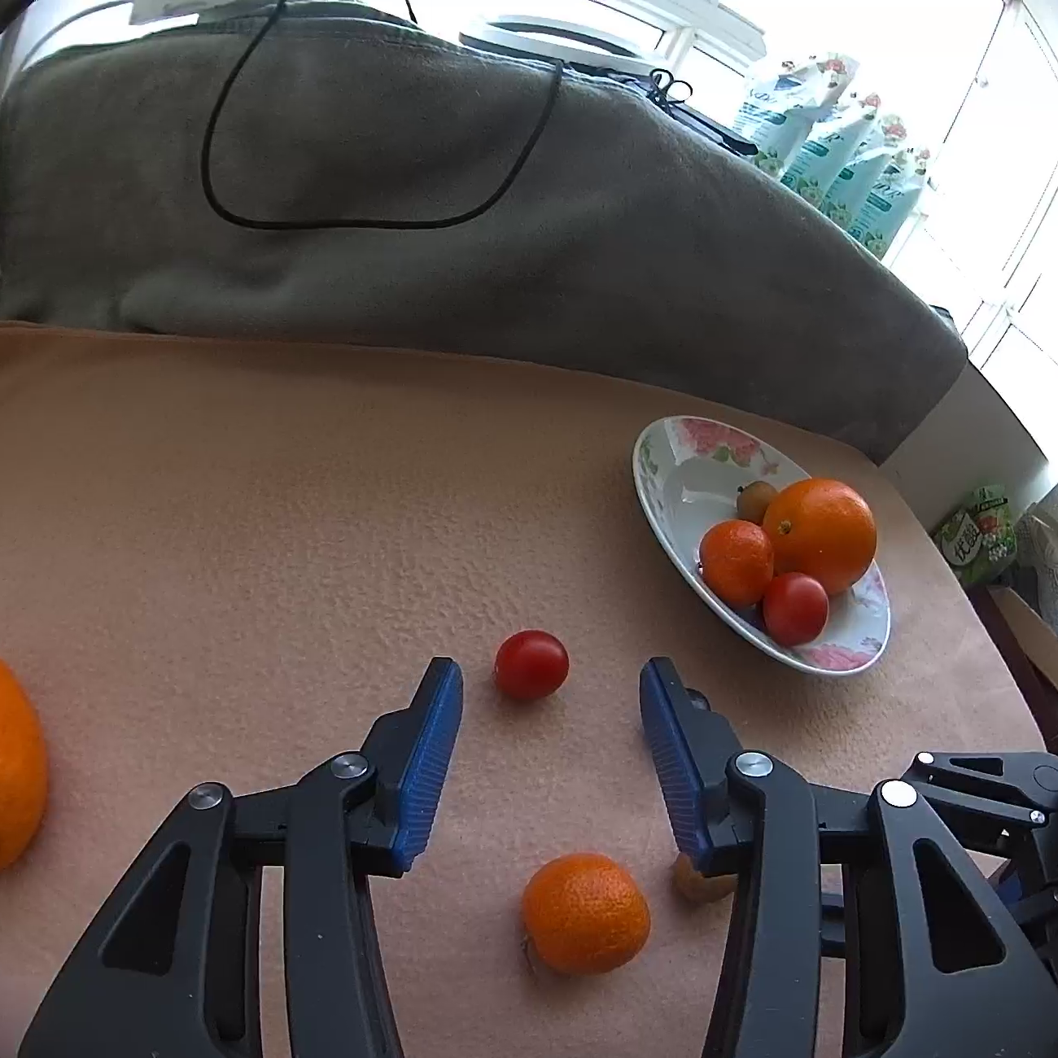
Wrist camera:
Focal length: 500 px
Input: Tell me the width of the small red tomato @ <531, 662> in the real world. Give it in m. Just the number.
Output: 0.024
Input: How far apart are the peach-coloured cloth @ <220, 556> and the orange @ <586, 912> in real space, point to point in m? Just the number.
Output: 0.169
